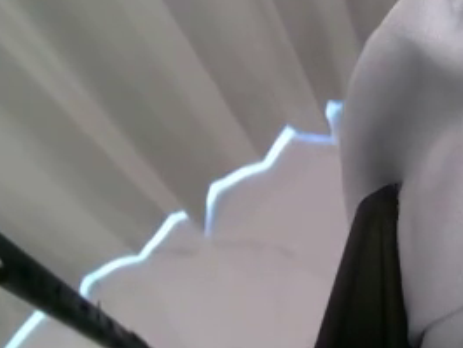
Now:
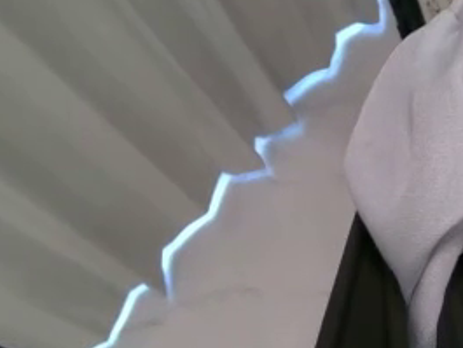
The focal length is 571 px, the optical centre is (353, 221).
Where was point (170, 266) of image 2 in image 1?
[214, 202]
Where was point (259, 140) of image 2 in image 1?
[331, 105]
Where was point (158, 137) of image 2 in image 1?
[238, 79]
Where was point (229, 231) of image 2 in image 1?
[279, 186]
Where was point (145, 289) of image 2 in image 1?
[184, 217]
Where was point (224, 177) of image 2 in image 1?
[287, 131]
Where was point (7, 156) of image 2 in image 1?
[95, 64]
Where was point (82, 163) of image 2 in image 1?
[161, 87]
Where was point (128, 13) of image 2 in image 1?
out of view
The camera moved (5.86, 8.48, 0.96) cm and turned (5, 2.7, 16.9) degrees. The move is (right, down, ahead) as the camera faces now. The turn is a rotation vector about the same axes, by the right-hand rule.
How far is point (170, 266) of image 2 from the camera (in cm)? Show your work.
Match in image 1: (214, 202)
Lens distortion: small
Without the rotation = (214, 202) rotated by (-5, -2.7, -16.9) degrees = (193, 297)
Disparity in y = 297 − 266 = 31 px
Pixels from centre = 297 − 221 = 76 px
Depth = (focal length × move down − pixels from centre × move ahead) / disparity = (571 × 8.48 − 76 × 0.96) / 31 = (4842.08 − 72.96) / 31 = 4769.12 / 31 = 153.8 cm
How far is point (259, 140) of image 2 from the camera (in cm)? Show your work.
Match in image 1: (331, 105)
Lens distortion: small
Without the rotation = (331, 105) rotated by (-5, -2.7, -16.9) degrees = (280, 170)
Disparity in y = 170 − 140 = 30 px
Pixels from centre = 170 − 221 = -51 px
Depth = (focal length × move down − pixels from centre × move ahead) / disparity = (571 × 8.48 − (-51) × 0.96) / 30 = (4842.08 − (-48.96)) / 30 = 4891.04 / 30 = 163.0 cm
